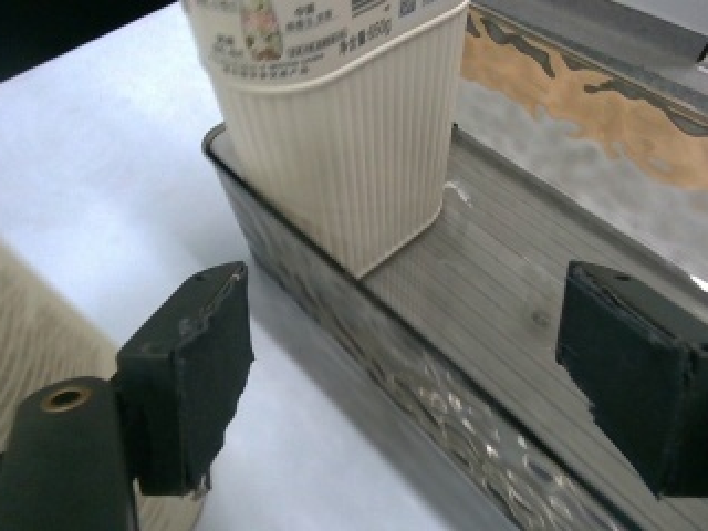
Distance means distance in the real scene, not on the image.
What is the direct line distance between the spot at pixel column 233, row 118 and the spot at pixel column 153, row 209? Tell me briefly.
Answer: Roughly 14.2 centimeters in a straight line.
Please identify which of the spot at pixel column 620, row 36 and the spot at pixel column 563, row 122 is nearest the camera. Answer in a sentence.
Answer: It looks like the spot at pixel column 563, row 122 is nearer.
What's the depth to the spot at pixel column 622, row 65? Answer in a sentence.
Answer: I'd say 133.8 centimeters.
